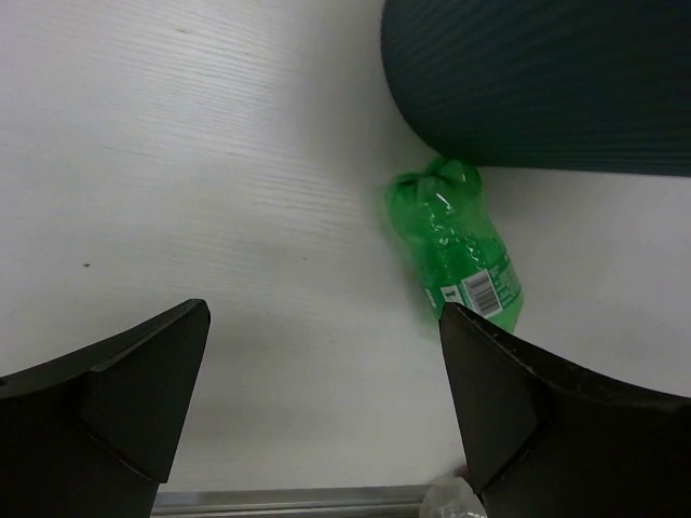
is the point at (448, 31) further away than 43 cm from cam
A. Yes
B. No
B. No
Depth of the point at (25, 228) from the viewer?
A. 5 cm
B. 24 cm
C. 14 cm
D. 8 cm
B. 24 cm
Estimate the camera's range to the point at (389, 189).
A. 27 cm
B. 13 cm
C. 57 cm
A. 27 cm
